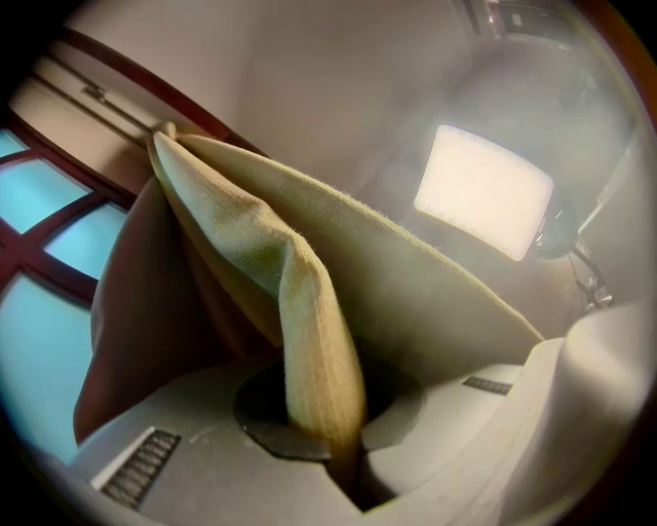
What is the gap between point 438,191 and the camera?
15.55 inches
